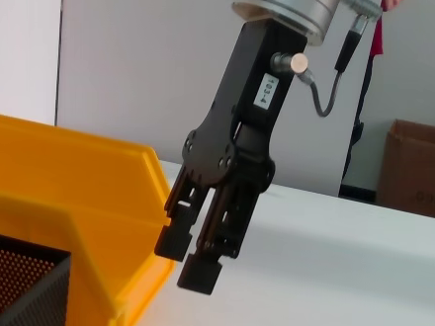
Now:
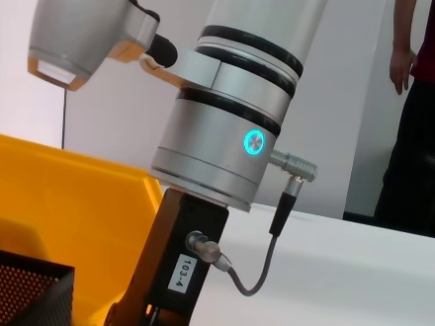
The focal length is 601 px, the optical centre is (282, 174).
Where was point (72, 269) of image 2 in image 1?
[69, 253]
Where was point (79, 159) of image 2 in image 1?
[73, 137]
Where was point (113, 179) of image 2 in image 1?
[108, 157]
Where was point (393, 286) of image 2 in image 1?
[388, 266]
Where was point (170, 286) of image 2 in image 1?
moved
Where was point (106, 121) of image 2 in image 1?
[99, 93]
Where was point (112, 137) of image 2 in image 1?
[105, 110]
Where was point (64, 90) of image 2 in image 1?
[57, 61]
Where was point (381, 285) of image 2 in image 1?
[375, 264]
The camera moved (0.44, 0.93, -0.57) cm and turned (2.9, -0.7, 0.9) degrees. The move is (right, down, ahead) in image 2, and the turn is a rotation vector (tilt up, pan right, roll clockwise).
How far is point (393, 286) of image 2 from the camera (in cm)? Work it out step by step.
Same point in image 1: (388, 266)
Lens distortion: small
Without the rotation = (388, 266) rotated by (-2.9, 0.7, -0.9) degrees = (398, 296)
Disparity in y = 296 - 286 = 10 px
Pixels from centre = 296 - 174 = 122 px
Depth = (focal length · move down - pixels from centre · move ahead) / disparity = (601 · 0.93 - 122 · (-0.57)) / 10 = (558.93 - (-69.54)) / 10 = 628.47 / 10 = 62.8 cm
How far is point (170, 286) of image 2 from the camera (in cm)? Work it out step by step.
Same point in image 1: it moved, so can't triangulate
Depth ≈ 28.2 cm
